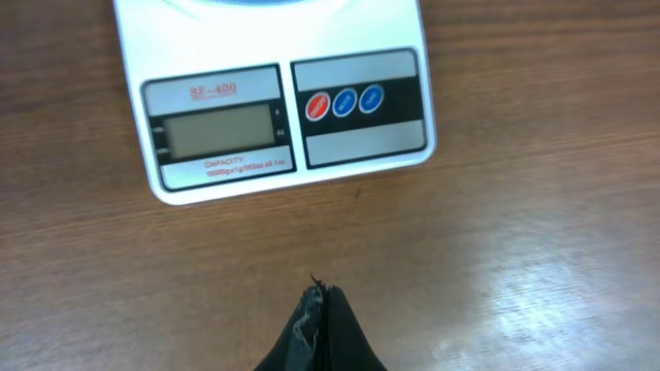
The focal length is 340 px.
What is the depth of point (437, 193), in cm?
20.2
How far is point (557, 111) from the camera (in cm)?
21.2
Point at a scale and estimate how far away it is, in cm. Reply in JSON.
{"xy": [281, 86], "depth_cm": 17.1}
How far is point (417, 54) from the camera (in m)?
0.179
